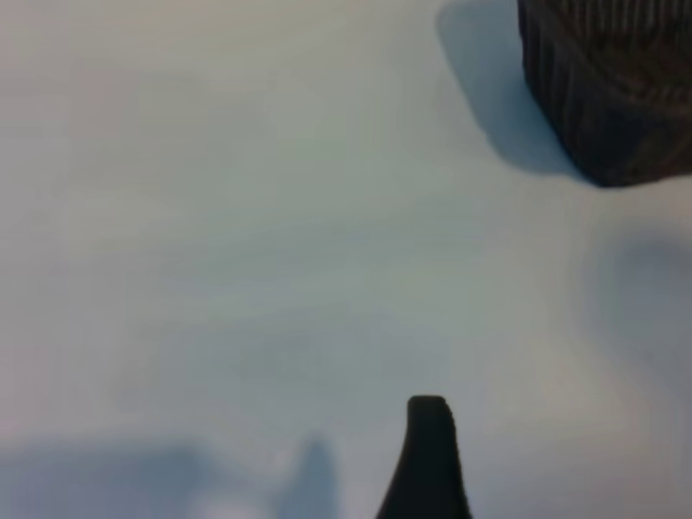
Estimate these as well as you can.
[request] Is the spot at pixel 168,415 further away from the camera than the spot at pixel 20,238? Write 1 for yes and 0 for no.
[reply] 0
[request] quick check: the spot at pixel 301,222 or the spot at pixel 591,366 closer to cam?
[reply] spot at pixel 591,366
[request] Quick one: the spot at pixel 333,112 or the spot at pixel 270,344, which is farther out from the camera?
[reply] spot at pixel 333,112
